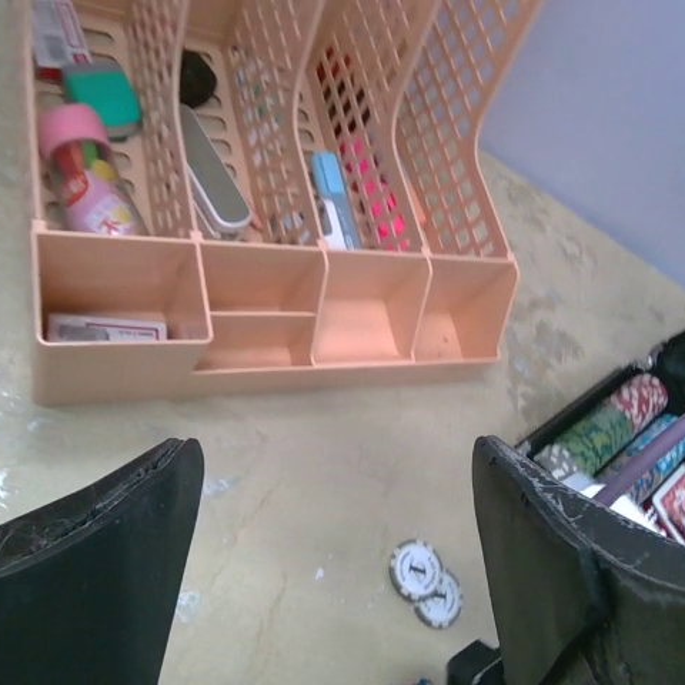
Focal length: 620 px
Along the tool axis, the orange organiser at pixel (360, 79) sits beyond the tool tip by 0.41m.
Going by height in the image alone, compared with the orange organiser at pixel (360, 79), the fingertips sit lower.
